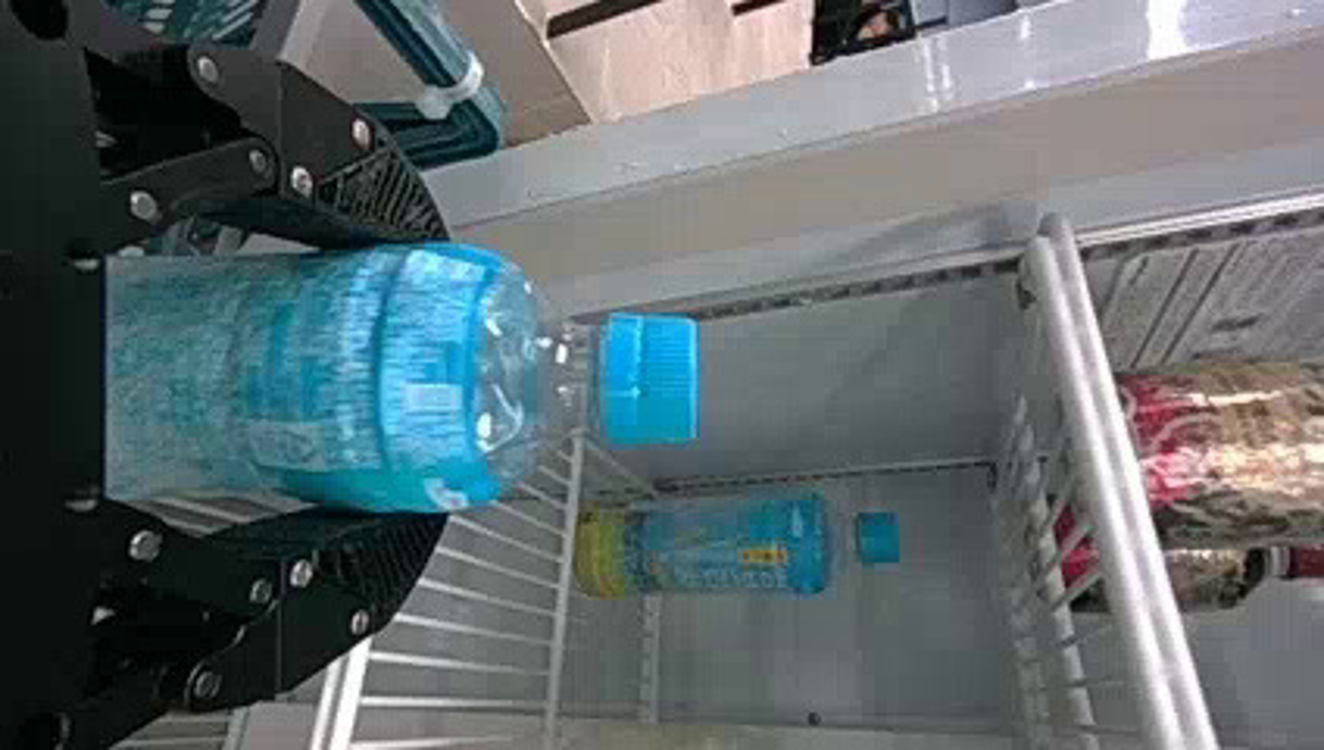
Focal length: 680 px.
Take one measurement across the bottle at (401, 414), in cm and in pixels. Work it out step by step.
Physical span ≈ 5.9 cm
Edges: (401, 248), (401, 510)
Apparent span = 510 - 248 = 262 px
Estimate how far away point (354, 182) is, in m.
0.143
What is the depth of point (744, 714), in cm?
54.3
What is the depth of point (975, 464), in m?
0.525
